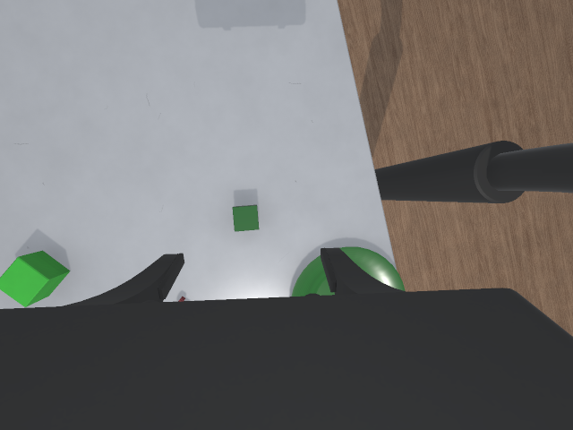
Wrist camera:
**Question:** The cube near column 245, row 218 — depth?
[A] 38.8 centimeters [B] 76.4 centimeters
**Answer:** A

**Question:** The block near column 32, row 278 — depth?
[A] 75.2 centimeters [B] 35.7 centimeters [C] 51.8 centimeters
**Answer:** B

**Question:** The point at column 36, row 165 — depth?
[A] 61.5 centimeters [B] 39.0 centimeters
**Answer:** B

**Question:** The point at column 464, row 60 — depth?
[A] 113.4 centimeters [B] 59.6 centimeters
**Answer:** A

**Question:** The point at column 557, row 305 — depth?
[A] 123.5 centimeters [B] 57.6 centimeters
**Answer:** A

